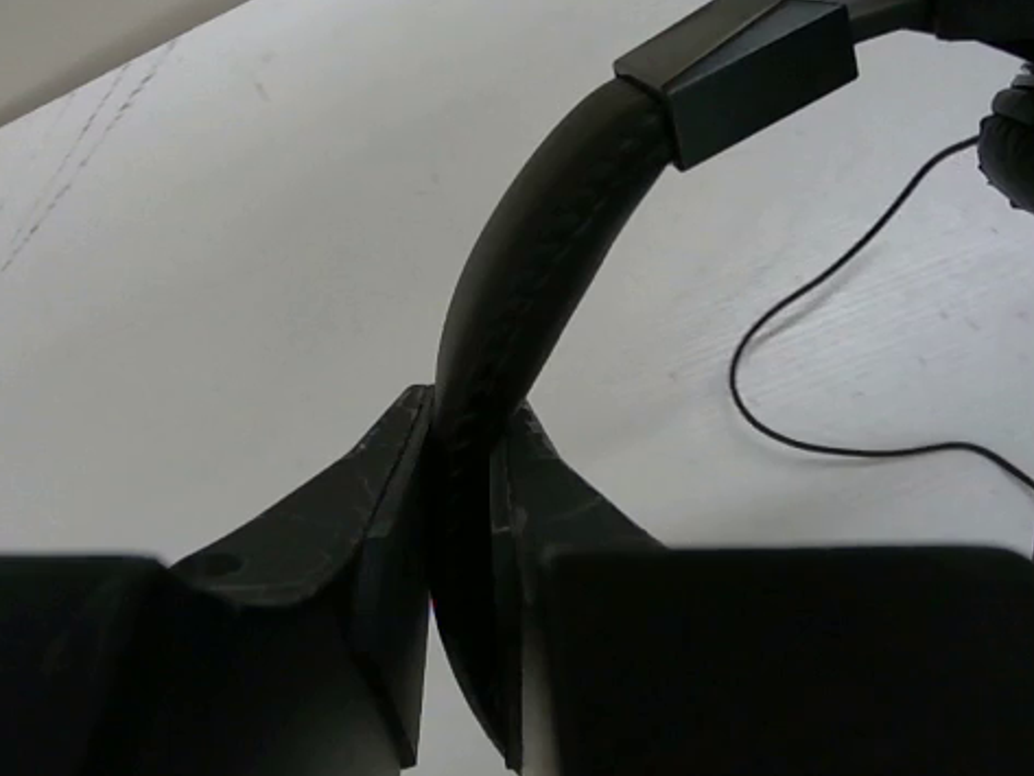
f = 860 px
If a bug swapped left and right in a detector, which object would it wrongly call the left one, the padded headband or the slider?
the slider

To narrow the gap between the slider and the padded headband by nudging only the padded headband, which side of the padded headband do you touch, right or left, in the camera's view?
left

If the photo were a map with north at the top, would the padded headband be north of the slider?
no

